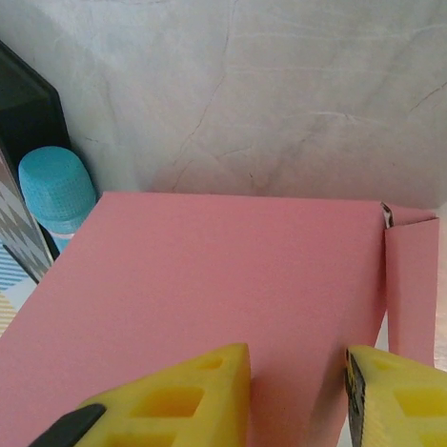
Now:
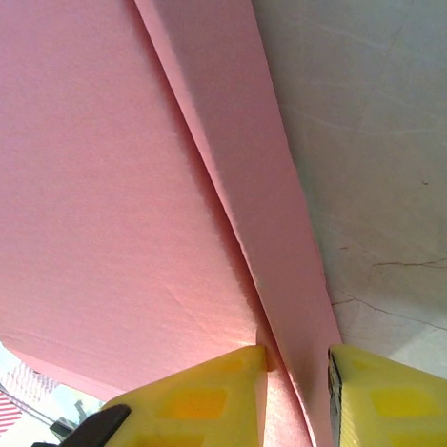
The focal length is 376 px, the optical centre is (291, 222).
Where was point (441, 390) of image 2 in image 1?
on the gripper
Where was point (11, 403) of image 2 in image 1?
out of view
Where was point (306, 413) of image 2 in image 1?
out of view
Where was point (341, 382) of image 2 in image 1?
on the gripper
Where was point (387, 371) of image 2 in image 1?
on the gripper
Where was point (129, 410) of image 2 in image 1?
on the gripper
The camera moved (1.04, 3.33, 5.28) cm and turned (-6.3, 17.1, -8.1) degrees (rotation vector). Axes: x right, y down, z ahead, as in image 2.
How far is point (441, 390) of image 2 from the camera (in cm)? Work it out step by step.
In image 1: it moves with the camera, so can't triangulate
Estimated depth: about 6.7 cm
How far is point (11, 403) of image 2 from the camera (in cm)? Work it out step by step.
In image 1: out of view, so can't triangulate
Estimated depth: about 66.2 cm
